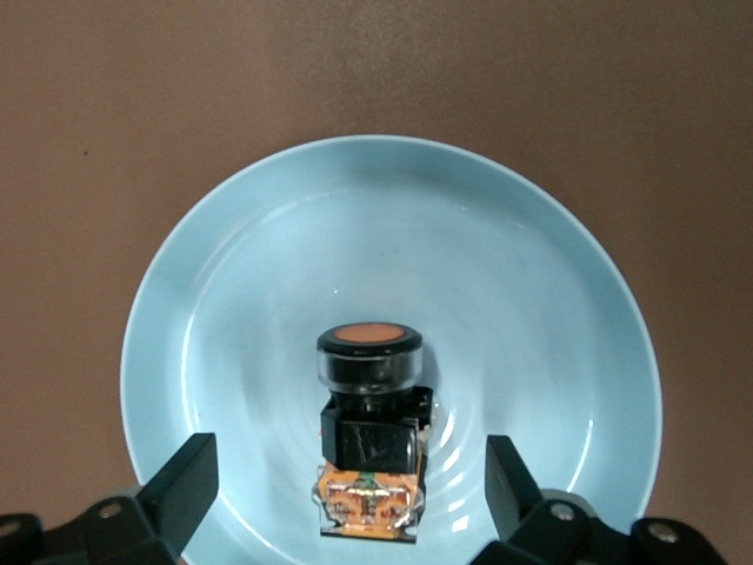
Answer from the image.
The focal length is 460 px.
Should you shift left or right to be lined up with the plate at (235, 258)? left
The gripper needs to line up with the switch at (368, 434); what side-to-side move does that take (mm)? right by 7 millimetres
Which way, up or down in the wrist camera picture, should the jaws move so they point straight at the switch at (368, 434)? up
How far should I advance the hand so its fingertips are level with the plate at (235, 258) (mm)? 12 millimetres
